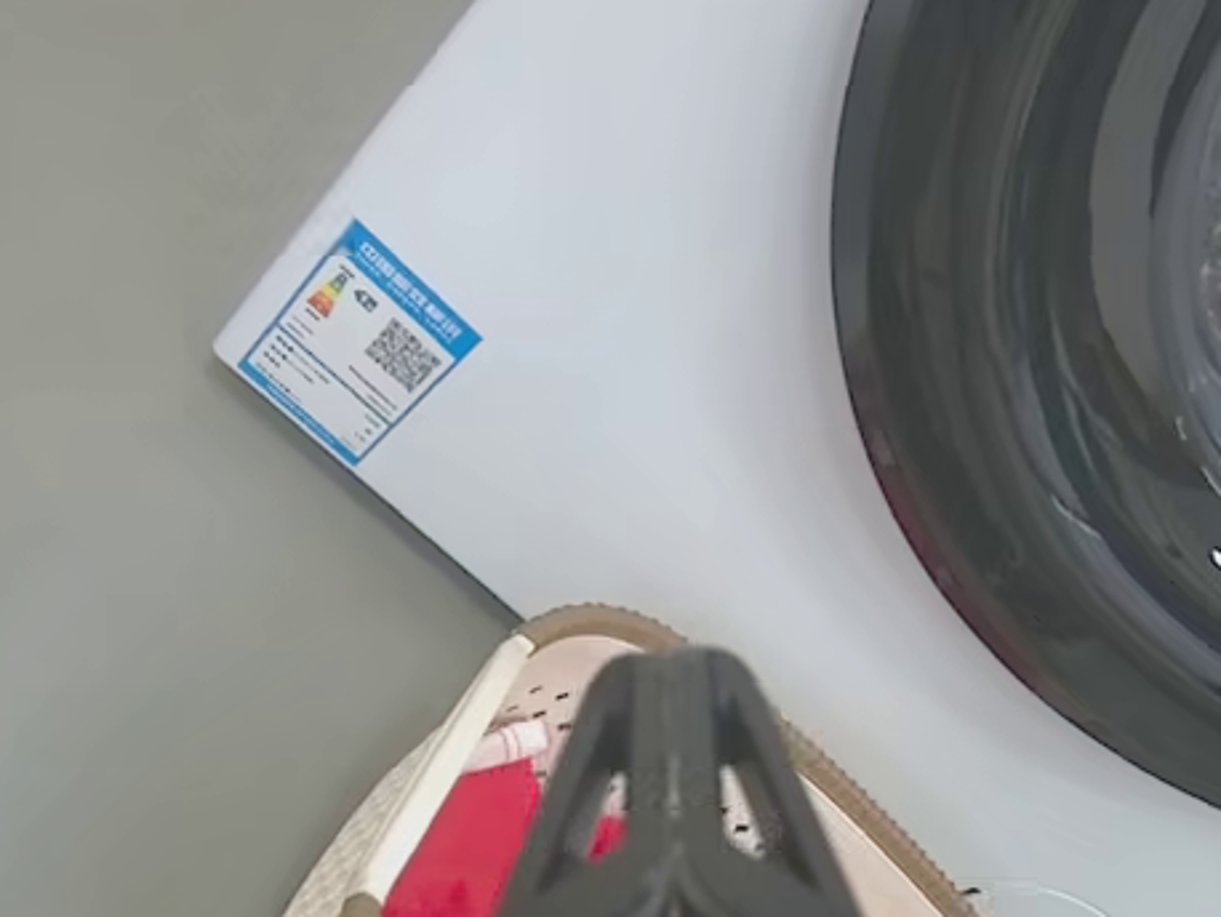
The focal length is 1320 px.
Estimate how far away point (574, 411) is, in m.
0.525
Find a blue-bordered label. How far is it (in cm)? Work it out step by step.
Position in the image: (369, 342)
Edges: (296, 294), (417, 402)
Apparent size = √((417 − 296)² + (402 − 294)²) = 162 px
Actual size ≈ 6.4 cm
Distance from the camera = focal length × actual size / apparent size = 1320 × 6.4 / 162 = 52.1 cm
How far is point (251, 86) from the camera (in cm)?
67.0
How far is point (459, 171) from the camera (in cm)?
47.2
